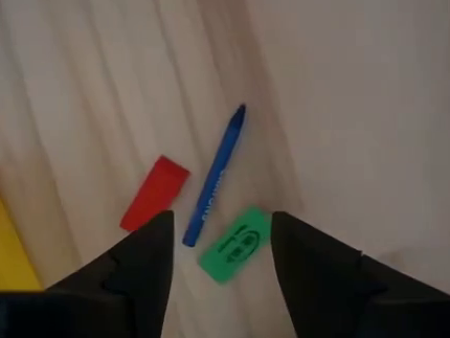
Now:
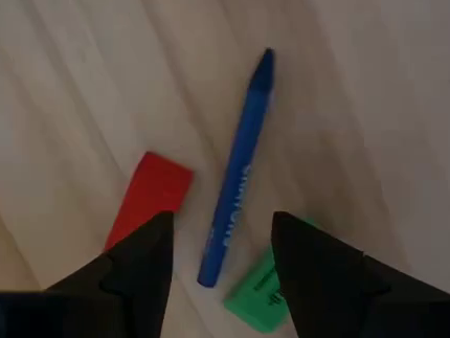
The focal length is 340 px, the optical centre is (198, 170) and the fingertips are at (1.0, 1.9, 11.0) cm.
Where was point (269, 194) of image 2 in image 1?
[234, 189]
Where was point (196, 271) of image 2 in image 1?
[182, 235]
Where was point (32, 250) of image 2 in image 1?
[74, 215]
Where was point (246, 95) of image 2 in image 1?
[226, 129]
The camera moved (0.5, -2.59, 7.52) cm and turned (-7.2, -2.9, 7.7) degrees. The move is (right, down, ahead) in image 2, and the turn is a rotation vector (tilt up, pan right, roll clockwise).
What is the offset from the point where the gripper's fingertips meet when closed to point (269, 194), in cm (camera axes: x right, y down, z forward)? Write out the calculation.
Match in image 1: (234, 189)
Lens distortion: small
Without the rotation = (234, 189) rotated by (7.2, 2.9, -7.7) degrees = (251, 140)
Parallax in y = 140 − 194 = -54 px
Pixels from centre = 140 − 170 = -30 px
Depth = (focal length × move down − pixels from centre × move ahead) ÷ parallax = (340 × (-2.59) − (-30) × 7.52) ÷ (-54) = (-880.6 − (-225.6)) ÷ (-54) = -655 ÷ (-54) = 12.1 cm
Right of the camera = (x − centre x) × depth ÷ focal length = (269 − 198) × 12.1 ÷ 340 = 2.5 cm
Down from the camera = (y − centre y) × depth ÷ focal length = (194 − 170) × 12.1 ÷ 340 = 0.9 cm
Offset = (right, down, depth) − fingertips = (2.5, 0.9, 12.1) − (1.0, 1.9, 11.0) = (1.5, -1.0, 1.1) cm
If I closed now, would that point be between the fingertips? maybe
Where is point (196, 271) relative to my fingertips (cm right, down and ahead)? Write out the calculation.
Match in image 1: (182, 235)
Lens distortion: small
Without the rotation = (182, 235) rotated by (7.2, 2.9, -7.7) degrees = (205, 192)
Parallax in y = 192 − 271 = -79 px
Pixels from centre = 192 − 170 = 22 px
Depth = (focal length × move down − pixels from centre × move ahead) ÷ parallax = (340 × (-2.59) − 22 × 7.52) ÷ (-79) = (-880.6 − 165.44) ÷ (-79) = -1046.04 ÷ (-79) = 13.2 cm
Right of the camera = (x − centre x) × depth ÷ focal length = (196 − 198) × 13.2 ÷ 340 = -0.1 cm
Down from the camera = (y − centre y) × depth ÷ focal length = (271 − 170) × 13.2 ÷ 340 = 3.9 cm
Offset = (right, down, depth) − fingertips = (-0.1, 3.9, 13.2) − (1.0, 1.9, 11.0) = (-1.1, 2.0, 2.2) cm
If I closed now, would that point be between the fingertips? no
